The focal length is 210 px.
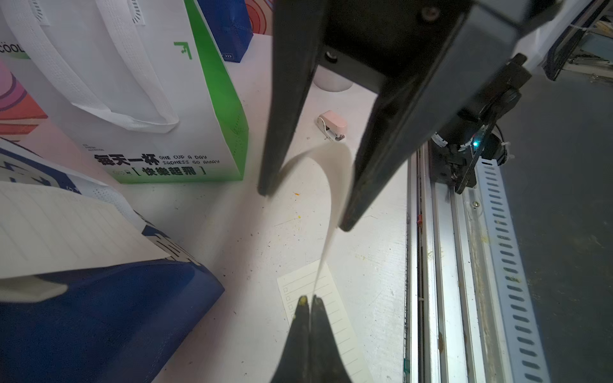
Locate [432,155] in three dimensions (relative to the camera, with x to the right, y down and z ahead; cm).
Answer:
(22.2, -5.5, 38.2)

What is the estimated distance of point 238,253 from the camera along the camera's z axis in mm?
300

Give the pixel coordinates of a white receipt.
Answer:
(335, 172)

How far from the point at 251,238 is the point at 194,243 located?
3.17 inches

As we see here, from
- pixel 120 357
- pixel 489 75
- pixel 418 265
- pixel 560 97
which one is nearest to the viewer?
pixel 489 75

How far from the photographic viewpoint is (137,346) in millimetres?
170

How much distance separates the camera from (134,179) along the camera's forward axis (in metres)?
0.339

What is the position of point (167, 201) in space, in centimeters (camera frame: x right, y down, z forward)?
(-22.3, 2.0, 33.9)

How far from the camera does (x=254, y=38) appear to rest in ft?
1.887

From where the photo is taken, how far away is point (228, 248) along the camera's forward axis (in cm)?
30.3

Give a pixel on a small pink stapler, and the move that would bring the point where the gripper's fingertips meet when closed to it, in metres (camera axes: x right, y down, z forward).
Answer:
[333, 127], offset (0.046, -0.152, 0.288)

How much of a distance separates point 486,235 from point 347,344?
0.820 feet

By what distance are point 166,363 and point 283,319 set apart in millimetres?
135

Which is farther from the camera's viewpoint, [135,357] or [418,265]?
[418,265]

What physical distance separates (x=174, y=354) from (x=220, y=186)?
21.0cm

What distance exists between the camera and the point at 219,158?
307 millimetres

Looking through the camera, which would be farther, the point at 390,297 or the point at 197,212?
the point at 197,212

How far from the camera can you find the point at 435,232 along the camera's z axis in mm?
320

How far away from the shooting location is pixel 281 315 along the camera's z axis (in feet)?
0.865
